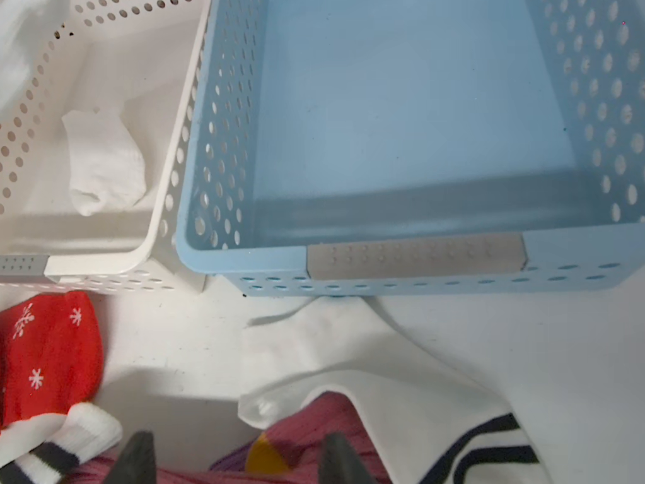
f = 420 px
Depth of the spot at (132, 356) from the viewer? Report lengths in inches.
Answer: roughly 10.5 in
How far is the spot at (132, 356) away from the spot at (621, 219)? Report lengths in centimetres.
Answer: roughly 27.6 cm
